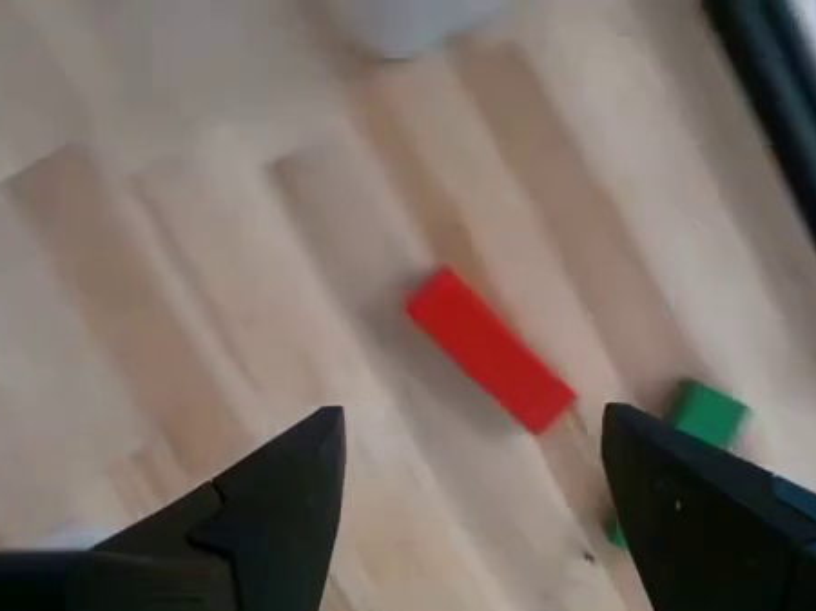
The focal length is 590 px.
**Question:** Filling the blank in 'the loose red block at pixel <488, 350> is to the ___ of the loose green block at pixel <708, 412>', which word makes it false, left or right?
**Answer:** Right

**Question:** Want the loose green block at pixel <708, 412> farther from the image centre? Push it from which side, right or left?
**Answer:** Left

